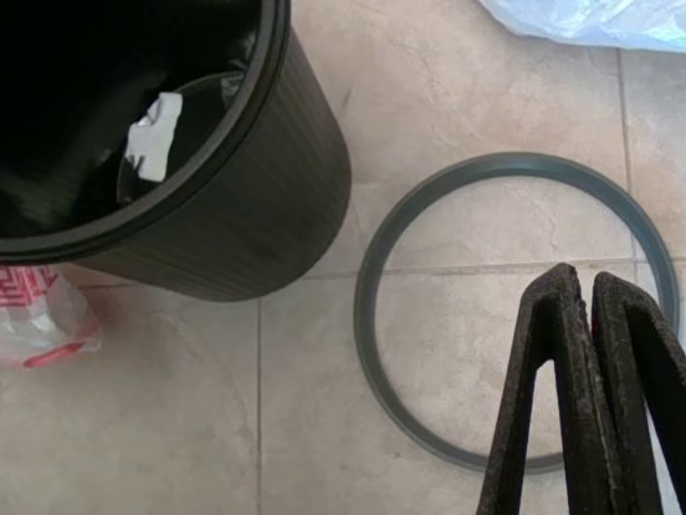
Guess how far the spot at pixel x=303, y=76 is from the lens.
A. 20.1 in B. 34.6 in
A.
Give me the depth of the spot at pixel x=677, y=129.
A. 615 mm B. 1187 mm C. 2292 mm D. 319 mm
A.
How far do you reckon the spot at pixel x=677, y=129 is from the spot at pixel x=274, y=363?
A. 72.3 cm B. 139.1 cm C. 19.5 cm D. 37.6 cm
D.
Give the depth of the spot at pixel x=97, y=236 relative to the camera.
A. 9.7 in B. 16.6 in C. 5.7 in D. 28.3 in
B.
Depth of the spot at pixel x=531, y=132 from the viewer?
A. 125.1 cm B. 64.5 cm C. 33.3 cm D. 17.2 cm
B.
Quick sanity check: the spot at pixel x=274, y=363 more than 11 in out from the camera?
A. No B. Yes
B.
